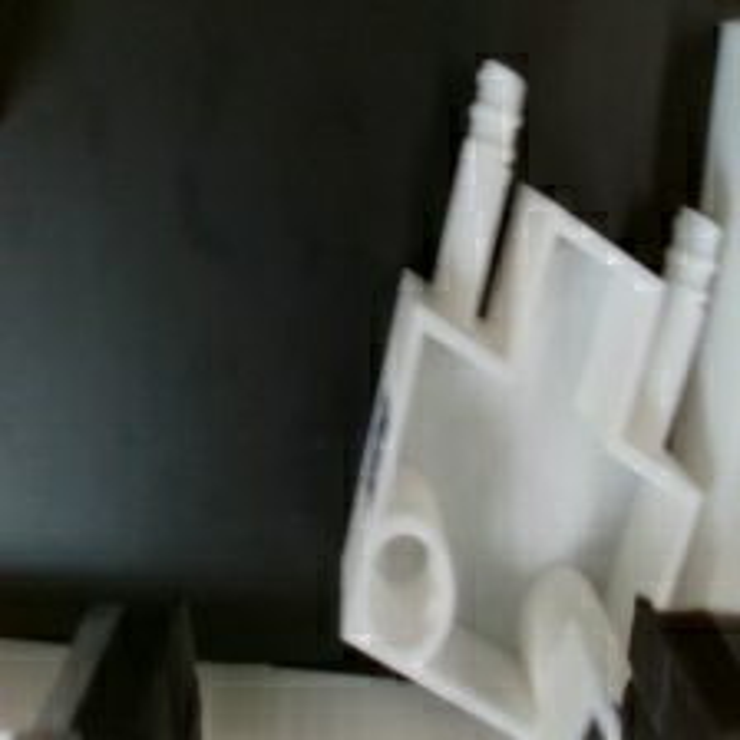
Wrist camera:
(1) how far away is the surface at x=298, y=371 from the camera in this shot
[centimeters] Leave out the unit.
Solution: 19.1
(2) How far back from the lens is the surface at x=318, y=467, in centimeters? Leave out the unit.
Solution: 19.8
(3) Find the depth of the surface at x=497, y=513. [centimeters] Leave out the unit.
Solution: 19.9
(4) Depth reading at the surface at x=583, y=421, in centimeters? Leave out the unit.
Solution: 19.3
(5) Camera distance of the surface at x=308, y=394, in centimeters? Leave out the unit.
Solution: 19.3
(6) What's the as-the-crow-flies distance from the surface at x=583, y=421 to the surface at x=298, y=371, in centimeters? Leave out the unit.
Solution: 10.5
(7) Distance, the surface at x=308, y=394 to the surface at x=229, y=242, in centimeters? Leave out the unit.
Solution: 4.1
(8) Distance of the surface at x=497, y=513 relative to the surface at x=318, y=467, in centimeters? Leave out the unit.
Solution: 6.9
